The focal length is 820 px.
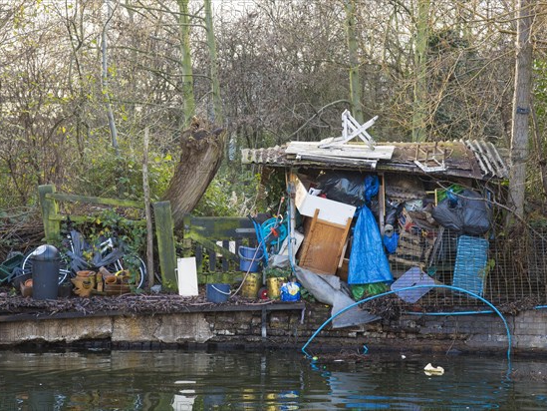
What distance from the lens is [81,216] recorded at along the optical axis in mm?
14799

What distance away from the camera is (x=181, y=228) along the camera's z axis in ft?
49.8

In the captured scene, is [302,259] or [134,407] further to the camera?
[302,259]

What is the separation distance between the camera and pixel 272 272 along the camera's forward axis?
551 inches

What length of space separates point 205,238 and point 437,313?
4.25 meters

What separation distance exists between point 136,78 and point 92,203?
12.7 metres

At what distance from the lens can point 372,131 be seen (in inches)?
1069

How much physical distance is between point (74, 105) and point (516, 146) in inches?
378

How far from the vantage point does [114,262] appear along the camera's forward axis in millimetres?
14502

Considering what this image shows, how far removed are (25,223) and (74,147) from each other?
306cm

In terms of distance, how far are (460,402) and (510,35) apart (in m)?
7.92

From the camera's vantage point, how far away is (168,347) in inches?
538

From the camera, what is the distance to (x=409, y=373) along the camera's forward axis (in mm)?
11530

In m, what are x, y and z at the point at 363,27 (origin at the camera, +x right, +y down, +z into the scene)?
(2.51, -4.99, 22.94)

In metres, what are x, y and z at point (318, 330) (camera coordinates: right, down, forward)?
(0.73, 2.03, 13.28)

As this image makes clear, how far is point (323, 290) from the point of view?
13.5 meters

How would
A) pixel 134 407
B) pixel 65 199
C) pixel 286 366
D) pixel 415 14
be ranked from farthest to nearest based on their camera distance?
pixel 415 14
pixel 65 199
pixel 286 366
pixel 134 407

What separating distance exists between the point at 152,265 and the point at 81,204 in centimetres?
248

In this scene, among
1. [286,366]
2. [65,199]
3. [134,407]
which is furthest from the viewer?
[65,199]

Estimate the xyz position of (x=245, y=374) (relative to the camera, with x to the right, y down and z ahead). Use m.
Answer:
(-0.39, 2.34, 11.34)

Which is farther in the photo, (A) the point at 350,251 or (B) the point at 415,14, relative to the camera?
(B) the point at 415,14

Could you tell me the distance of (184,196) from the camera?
15.0m

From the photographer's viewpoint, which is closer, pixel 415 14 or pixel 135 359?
pixel 135 359
